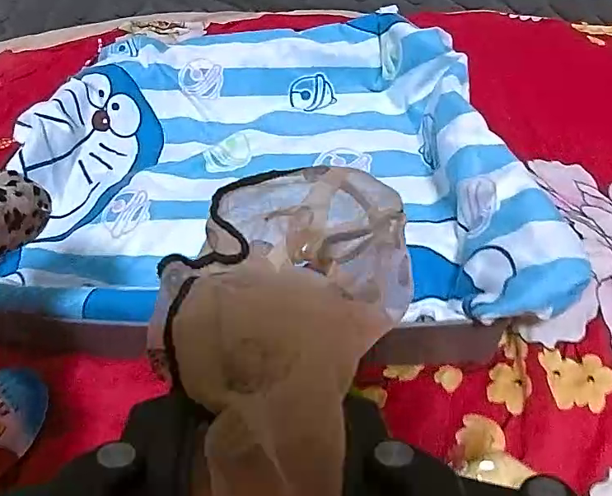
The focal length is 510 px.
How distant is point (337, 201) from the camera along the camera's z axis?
0.390 feet

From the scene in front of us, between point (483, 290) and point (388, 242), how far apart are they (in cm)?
11.0

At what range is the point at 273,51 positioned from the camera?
0.36m

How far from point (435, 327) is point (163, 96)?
0.28m

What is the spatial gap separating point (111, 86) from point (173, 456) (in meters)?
0.35

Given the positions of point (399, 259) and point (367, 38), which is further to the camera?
point (367, 38)

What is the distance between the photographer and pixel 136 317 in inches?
8.66

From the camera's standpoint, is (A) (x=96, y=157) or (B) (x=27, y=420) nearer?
(B) (x=27, y=420)

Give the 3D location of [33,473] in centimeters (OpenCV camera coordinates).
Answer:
(-13.0, 11.2, 20.3)

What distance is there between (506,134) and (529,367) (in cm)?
18.8

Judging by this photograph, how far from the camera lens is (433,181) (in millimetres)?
304

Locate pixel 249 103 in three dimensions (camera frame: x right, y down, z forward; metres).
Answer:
(-0.042, -0.110, 0.372)

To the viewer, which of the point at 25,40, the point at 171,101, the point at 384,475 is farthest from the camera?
the point at 25,40

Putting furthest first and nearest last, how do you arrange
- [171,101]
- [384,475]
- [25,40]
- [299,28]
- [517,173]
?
[25,40]
[299,28]
[171,101]
[517,173]
[384,475]

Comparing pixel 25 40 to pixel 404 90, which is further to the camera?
pixel 25 40

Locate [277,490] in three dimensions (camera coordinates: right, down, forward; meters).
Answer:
(-0.004, 0.040, 0.076)

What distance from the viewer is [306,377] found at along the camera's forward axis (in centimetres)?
8.4

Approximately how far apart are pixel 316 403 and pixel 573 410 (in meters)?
0.17

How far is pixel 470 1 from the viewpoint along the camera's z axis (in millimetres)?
527

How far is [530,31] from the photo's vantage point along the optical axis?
1.396 feet

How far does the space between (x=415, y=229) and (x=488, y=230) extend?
0.195 feet

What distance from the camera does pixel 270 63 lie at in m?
0.36

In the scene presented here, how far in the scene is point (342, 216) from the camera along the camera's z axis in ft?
0.38
